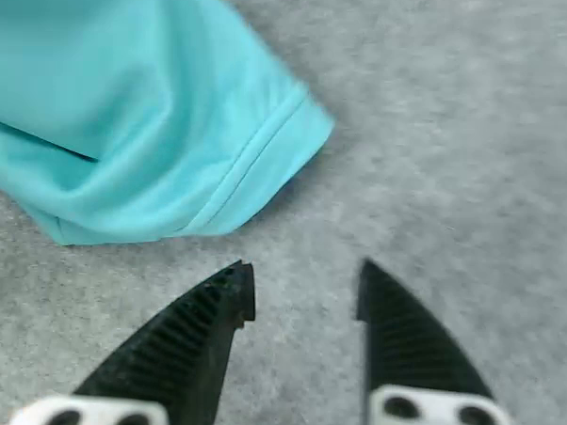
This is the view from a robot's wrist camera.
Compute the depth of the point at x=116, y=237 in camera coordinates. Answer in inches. Roughly 8.2 inches.
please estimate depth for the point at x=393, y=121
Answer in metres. Roughly 0.226 metres.
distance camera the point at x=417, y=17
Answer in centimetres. Roughly 21.1 centimetres.
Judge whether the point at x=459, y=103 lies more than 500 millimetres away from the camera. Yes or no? No.
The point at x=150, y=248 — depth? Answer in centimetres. Roughly 23.4 centimetres.
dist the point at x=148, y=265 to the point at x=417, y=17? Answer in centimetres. Roughly 19.1 centimetres.
